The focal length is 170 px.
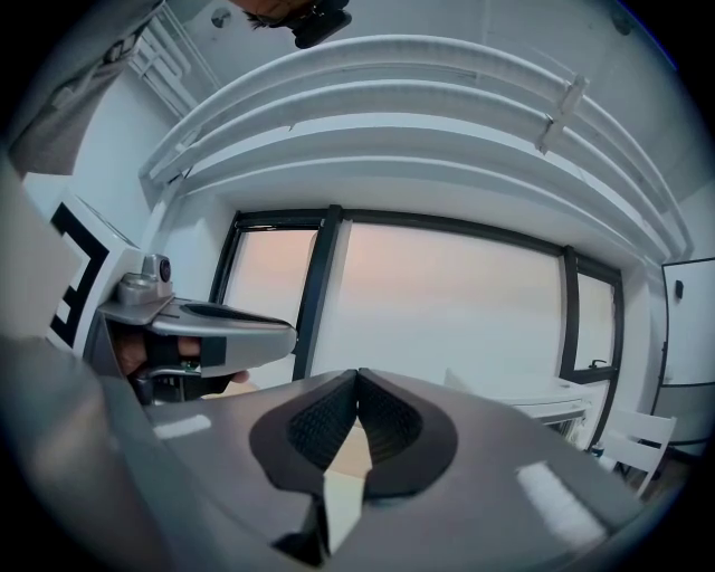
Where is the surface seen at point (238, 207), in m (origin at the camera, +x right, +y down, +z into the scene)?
(-0.978, -0.637, 1.132)

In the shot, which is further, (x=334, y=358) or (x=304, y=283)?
(x=304, y=283)

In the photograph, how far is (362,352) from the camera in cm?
90.1

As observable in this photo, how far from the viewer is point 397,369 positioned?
84.9 cm

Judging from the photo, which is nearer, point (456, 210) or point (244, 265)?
point (456, 210)

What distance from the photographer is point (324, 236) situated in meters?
0.971

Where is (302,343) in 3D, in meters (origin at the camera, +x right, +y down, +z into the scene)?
(-0.310, 0.326, 0.878)

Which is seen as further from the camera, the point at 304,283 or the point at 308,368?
the point at 304,283

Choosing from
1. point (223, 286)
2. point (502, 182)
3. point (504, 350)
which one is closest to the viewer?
point (502, 182)

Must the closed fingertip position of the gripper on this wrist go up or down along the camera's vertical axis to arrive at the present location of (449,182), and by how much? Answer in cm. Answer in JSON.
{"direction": "up", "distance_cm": 52.4}

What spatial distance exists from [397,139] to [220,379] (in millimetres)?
1047

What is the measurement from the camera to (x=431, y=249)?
94.3 cm

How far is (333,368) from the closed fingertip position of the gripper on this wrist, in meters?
0.921

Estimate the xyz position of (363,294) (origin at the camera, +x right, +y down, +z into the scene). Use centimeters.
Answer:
(3.2, 5.5, 96.5)

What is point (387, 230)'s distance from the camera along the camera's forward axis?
1012 millimetres

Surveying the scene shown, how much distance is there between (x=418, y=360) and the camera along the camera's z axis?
2.751 feet

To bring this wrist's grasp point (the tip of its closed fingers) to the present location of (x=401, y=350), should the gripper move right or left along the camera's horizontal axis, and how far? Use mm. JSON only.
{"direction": "right", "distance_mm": 244}

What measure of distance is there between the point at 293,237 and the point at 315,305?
1.741ft

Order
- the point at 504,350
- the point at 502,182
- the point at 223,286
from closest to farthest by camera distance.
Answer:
the point at 502,182
the point at 504,350
the point at 223,286

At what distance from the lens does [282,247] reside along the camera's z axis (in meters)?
1.105

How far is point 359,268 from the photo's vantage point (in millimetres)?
997

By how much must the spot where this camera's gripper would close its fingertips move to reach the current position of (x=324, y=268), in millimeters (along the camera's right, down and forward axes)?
(-182, -145, 824)

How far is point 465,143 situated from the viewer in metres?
0.597

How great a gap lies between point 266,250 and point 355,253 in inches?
26.33

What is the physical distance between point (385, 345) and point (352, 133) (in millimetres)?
1144

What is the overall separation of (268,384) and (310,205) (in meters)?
1.222

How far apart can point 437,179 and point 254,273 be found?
1.290 m
